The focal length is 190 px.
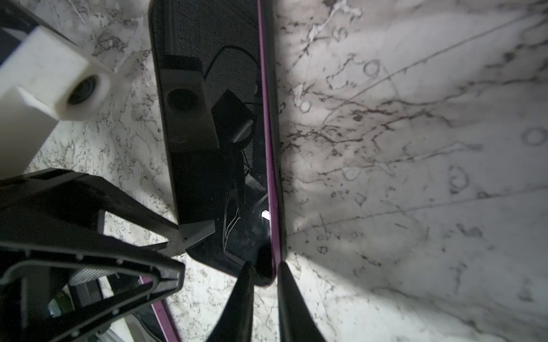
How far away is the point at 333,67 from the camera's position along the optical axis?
3.19 inches

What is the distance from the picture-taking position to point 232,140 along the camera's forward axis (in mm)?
106

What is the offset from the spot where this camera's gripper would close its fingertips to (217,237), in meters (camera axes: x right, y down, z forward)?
(-0.031, -0.005, 0.033)

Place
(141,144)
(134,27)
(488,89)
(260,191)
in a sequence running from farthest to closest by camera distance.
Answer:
(141,144), (134,27), (260,191), (488,89)

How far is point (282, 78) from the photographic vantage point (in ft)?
0.30

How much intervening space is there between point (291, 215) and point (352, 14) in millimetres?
88

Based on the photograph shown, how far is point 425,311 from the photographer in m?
0.08

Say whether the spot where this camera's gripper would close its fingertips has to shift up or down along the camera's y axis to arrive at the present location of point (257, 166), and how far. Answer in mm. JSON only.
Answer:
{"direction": "up", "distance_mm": 50}

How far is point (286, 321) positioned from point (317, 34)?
10.2 centimetres

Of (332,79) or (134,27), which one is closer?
(332,79)

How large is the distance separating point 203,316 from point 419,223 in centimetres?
16.7

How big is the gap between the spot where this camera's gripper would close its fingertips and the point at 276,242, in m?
0.02

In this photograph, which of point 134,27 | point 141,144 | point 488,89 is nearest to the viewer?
point 488,89

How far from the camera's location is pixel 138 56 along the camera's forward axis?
0.425 feet

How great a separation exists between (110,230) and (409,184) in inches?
10.07

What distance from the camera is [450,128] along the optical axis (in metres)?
0.07

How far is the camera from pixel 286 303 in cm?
6.7

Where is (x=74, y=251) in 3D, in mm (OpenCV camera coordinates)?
(-88, 37, 87)

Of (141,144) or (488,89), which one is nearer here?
(488,89)

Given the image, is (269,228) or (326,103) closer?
(326,103)

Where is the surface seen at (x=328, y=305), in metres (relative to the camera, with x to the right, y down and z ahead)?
(0.034, 0.072, 0.104)

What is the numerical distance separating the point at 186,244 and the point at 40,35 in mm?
126

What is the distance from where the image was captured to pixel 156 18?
0.11 metres

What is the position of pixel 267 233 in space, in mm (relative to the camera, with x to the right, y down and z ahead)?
(1, 36, 109)

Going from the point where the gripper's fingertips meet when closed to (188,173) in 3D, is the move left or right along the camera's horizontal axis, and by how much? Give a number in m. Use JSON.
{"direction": "left", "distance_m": 0.050}

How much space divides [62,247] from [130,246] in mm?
26

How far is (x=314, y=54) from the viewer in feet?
0.27
